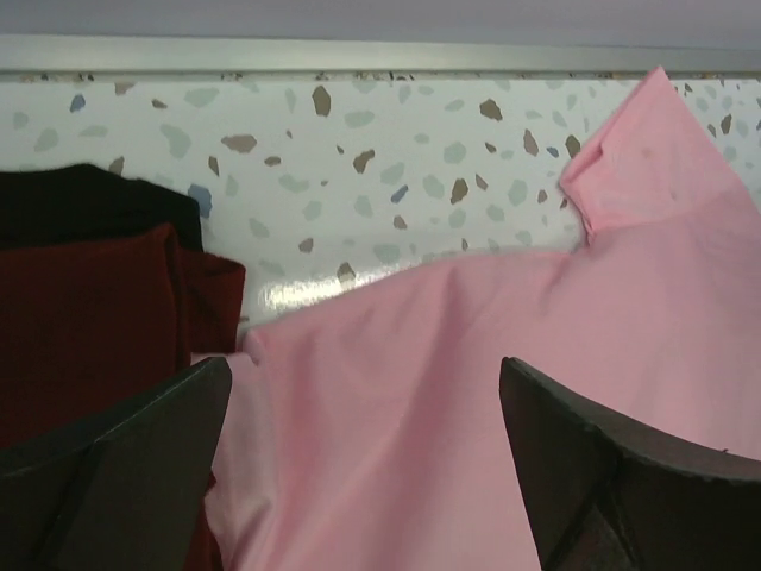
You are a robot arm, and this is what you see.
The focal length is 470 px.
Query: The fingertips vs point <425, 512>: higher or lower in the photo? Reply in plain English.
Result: The fingertips are higher in the photo.
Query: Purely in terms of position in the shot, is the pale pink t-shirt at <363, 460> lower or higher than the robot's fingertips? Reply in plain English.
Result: In the shot, the pale pink t-shirt at <363, 460> appears lower than the robot's fingertips.
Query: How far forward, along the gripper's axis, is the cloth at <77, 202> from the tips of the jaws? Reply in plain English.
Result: Counting only the direction the gripper points, the cloth at <77, 202> is ahead of the jaw tips by 0.123 metres.
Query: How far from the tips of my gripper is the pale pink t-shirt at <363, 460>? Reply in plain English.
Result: The straight-line distance between the gripper tips and the pale pink t-shirt is 0.188 metres.
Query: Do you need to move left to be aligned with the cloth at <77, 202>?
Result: yes
